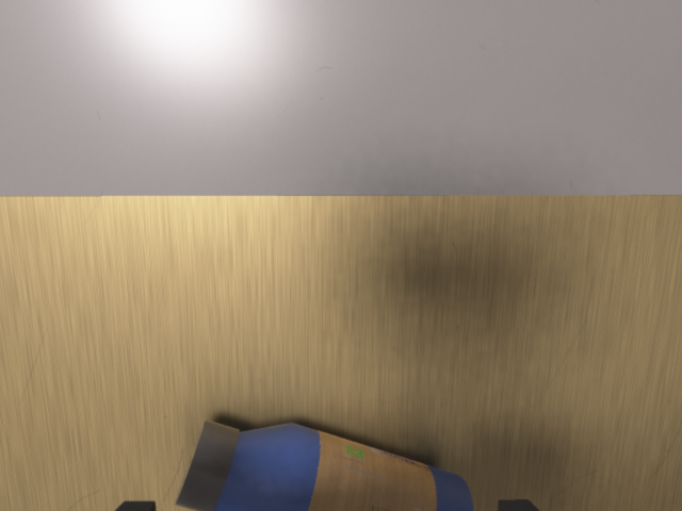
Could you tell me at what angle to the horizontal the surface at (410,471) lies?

Around 87°.

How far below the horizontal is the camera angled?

Around 75°.

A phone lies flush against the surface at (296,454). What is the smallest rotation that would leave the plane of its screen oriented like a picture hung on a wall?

Around 24°.

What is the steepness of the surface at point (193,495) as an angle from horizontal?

Around 8°.

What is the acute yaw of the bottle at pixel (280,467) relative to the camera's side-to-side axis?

Around 22°.

